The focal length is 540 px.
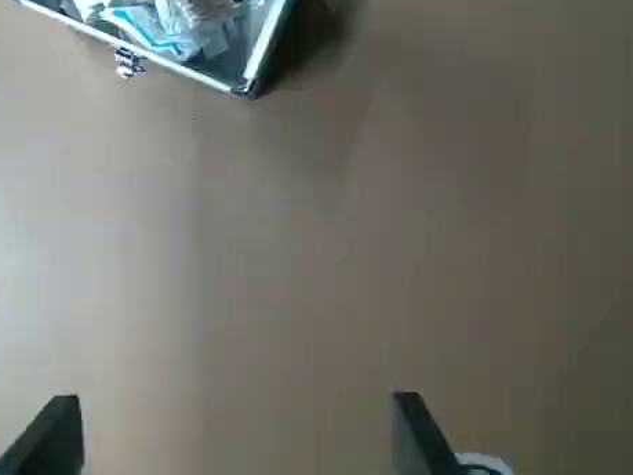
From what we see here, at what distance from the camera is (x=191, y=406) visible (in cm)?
68.4

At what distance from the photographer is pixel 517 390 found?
701 mm

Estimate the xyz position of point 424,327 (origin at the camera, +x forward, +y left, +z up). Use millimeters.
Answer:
(679, -131, -111)

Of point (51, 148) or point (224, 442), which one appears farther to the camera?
point (224, 442)

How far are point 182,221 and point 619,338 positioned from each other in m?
0.556

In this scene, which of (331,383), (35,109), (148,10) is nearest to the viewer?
(148,10)

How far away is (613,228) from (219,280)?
1.563 feet

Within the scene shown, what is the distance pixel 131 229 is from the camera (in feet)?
2.084

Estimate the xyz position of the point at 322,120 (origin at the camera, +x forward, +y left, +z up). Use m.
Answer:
(0.622, -0.006, 0.137)

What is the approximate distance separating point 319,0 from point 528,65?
0.825 ft

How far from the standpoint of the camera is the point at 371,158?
63.4 cm

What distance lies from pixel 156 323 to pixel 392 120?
37.9 centimetres

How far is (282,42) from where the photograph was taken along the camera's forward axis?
0.602 meters

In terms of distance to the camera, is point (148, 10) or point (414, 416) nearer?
point (414, 416)

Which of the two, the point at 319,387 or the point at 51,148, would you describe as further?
the point at 319,387

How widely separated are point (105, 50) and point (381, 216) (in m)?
0.379

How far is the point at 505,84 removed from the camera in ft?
2.054

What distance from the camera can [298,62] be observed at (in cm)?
60.8

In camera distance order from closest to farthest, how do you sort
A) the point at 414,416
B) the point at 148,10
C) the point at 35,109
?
the point at 414,416 → the point at 148,10 → the point at 35,109

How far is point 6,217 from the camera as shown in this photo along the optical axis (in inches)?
24.55

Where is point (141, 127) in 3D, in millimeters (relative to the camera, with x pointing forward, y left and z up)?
(612, 208, 130)

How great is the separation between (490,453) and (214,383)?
36.5 centimetres

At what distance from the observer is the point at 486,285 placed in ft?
2.204
